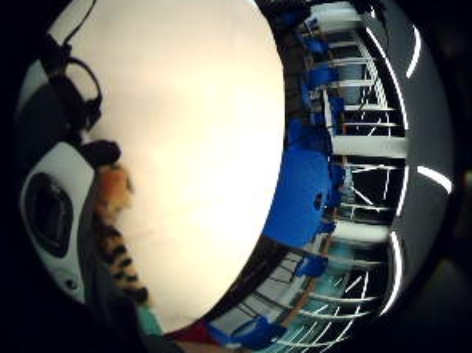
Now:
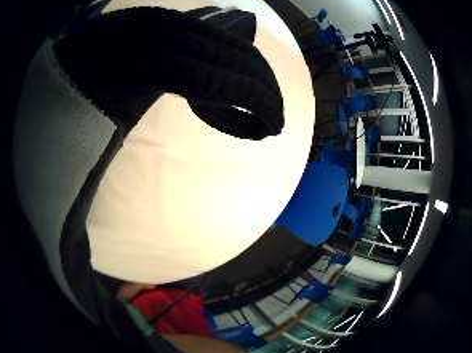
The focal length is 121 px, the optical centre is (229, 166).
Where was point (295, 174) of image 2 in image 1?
[269, 189]
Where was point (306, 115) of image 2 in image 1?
[275, 82]
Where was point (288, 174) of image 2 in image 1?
[258, 196]
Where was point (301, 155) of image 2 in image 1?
[276, 152]
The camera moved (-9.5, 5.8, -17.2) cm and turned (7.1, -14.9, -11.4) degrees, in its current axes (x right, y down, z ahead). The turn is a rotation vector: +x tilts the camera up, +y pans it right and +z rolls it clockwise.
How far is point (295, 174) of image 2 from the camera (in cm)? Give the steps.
Match in image 1: (269, 189)
Lens distortion: too large to triangulate
Depth ≈ 35.1 cm
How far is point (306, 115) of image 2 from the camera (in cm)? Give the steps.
Match in image 1: (275, 82)
Lens distortion: too large to triangulate
Depth ≈ 36.0 cm
